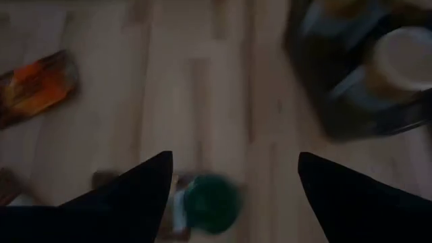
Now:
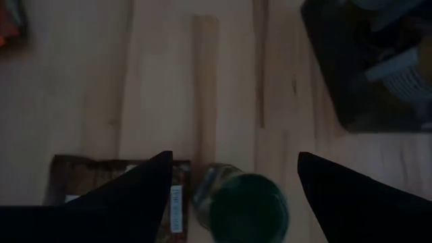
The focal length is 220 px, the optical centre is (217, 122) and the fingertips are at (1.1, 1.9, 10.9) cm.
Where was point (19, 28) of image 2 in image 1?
[76, 82]
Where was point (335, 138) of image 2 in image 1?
[320, 147]
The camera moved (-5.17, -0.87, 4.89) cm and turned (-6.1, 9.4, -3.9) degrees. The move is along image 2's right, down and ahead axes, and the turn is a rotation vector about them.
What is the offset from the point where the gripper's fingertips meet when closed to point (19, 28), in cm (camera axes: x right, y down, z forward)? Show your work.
Match in image 1: (76, 82)
Lens distortion: small, but the parallax is too slight for a reliable depth
Depth by eye ≈ 20.1 cm
Right of the camera ≈ -18.3 cm
Down from the camera ≈ -8.7 cm
From the fingertips = (right, down, depth) − fingertips = (-18.3, -8.7, 20.1) − (1.1, 1.9, 10.9) = (-19.4, -10.6, 9.2) cm
Between the fingers? no
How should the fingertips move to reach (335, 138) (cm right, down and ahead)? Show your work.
Match in image 1: (320, 147)
Lens distortion: small
With the camera's turn undone = (320, 147) rotated by (6.1, -9.4, 3.9) degrees = (277, 128)
Parallax in x = 277 − 335 = -58 px
Pixels from centre = 277 − 217 = 60 px
Depth = (focal length × move right − pixels from centre × move ahead) / parallax = (220 × (-5.17) − 60 × 4.89) / (-58) = (-1137.4 − 293.4) / (-58) = -1430.8 / (-58) = 24.7 cm
Right of the camera ≈ 13.4 cm
Down from the camera ≈ 1.9 cm
From the fingertips = (right, down, depth) − fingertips = (13.4, 1.9, 24.7) − (1.1, 1.9, 10.9) = (12.3, 0.0, 13.8) cm
Between the fingers? no
